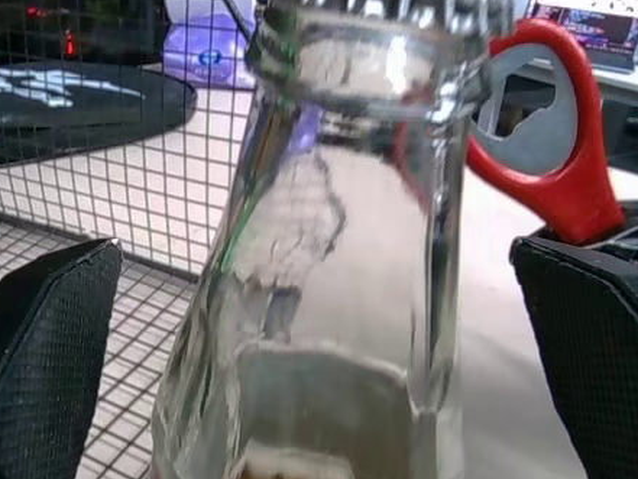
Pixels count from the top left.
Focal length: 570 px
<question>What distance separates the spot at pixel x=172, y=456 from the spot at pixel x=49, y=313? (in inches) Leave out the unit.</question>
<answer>1.2</answer>
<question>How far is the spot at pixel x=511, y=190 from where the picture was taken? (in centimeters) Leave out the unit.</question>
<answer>17.0</answer>
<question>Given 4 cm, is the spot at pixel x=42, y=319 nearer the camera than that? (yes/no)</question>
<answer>no</answer>
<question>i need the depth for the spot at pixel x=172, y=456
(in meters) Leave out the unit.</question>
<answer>0.085</answer>
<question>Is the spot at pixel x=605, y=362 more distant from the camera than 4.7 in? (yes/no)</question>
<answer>no</answer>
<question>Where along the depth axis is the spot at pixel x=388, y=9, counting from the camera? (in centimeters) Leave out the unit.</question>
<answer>7.0</answer>
